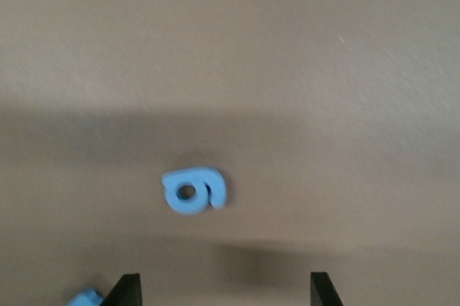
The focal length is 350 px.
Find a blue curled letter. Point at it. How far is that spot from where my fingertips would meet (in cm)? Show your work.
Where the fingertips would meet: pixel (225, 284), depth ~ 16.4 cm
Blue curled letter: pixel (207, 181), depth ~ 18.9 cm
Ahead = object depth - fingertip depth = 18.9 - 16.4 = 2.5 cm
Right of the fingertips ~ -1.1 cm
Down from the fingertips ~ -4.7 cm
Straight-line distance = sqrt(ahead**2 + right**2 + down**2) = sqrt(2.5**2 + (-1.1)**2 + (-4.7)**2) = 5.4 cm
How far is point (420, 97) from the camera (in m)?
0.180
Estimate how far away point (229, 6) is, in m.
0.182
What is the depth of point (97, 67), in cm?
19.1
